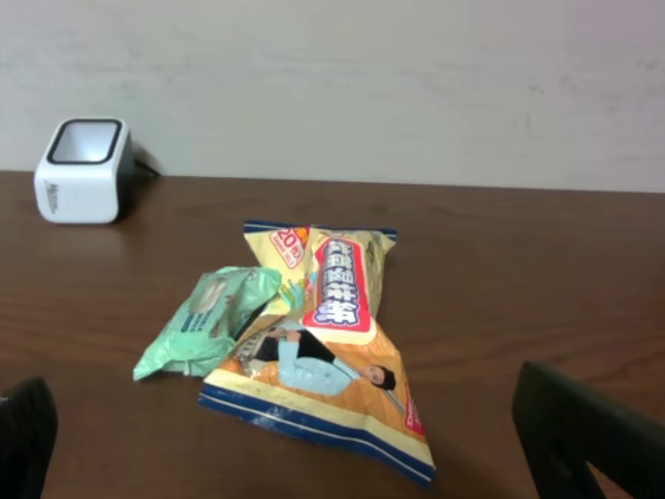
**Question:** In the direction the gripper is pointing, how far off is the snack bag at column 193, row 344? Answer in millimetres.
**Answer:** About 173 millimetres.

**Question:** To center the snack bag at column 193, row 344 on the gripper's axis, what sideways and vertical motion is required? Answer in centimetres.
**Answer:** Shift 5.5 centimetres to the left and 11.2 centimetres down.

